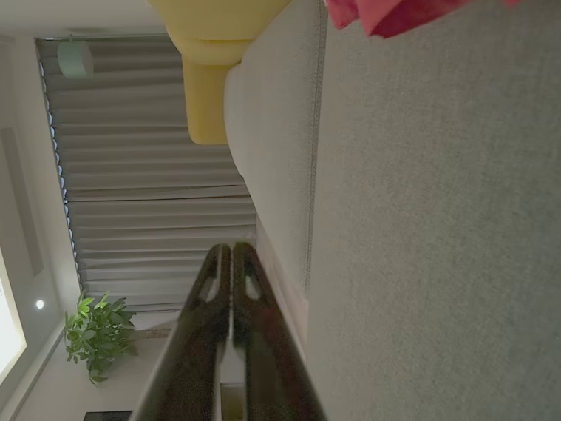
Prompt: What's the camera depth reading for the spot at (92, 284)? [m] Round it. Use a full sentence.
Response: The spot at (92, 284) appears at a camera distance of 3.9 meters.

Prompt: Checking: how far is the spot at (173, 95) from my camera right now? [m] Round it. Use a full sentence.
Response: Along the camera's viewing axis, the spot at (173, 95) is 3.5 meters out.

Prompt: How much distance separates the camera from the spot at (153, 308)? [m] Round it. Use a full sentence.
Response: The range from the camera to the spot at (153, 308) is 4.1 meters.

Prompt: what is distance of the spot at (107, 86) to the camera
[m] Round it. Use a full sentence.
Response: The camera is separated from the spot at (107, 86) by 3.4 meters.

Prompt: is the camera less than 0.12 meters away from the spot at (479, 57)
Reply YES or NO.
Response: NO

